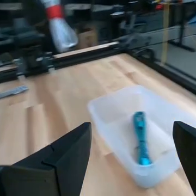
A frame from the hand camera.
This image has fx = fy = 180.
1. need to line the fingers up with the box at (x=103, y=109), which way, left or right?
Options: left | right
left
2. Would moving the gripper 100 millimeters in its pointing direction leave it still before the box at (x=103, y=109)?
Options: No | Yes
Yes
